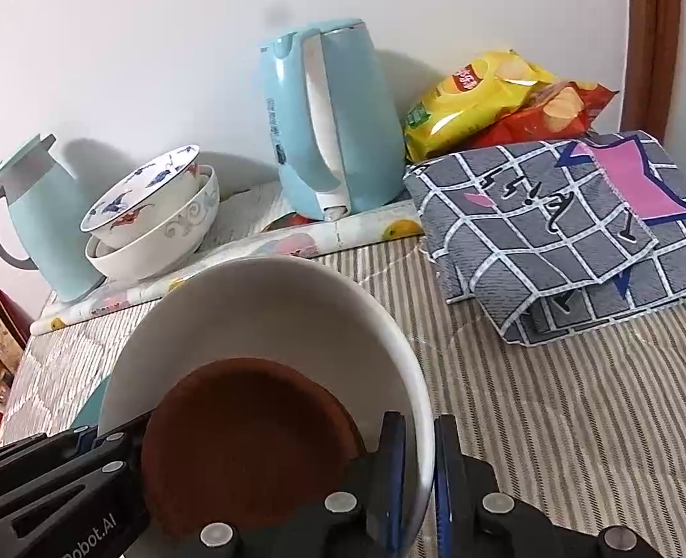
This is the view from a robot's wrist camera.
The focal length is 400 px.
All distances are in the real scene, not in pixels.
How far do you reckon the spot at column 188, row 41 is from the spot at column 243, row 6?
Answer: Estimated: 3.2 inches.
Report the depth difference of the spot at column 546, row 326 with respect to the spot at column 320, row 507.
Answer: Around 7.4 inches deeper.
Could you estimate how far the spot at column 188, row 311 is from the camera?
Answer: 5.6 inches, roughly.
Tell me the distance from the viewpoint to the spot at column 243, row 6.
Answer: Estimated at 15.3 inches.
